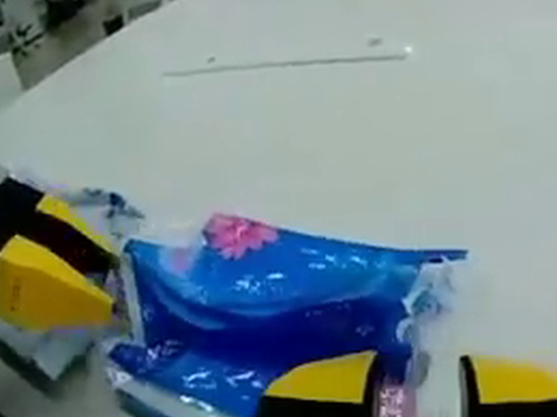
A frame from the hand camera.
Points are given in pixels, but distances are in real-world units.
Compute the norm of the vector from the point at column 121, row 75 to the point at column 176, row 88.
0.183 m
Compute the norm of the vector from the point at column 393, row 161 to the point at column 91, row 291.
0.174 m
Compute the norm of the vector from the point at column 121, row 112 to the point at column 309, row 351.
0.393 m
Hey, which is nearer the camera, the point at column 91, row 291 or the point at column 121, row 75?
The point at column 91, row 291
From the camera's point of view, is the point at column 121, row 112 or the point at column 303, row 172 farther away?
The point at column 121, row 112
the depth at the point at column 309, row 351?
0.149 m
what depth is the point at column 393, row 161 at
0.249 m
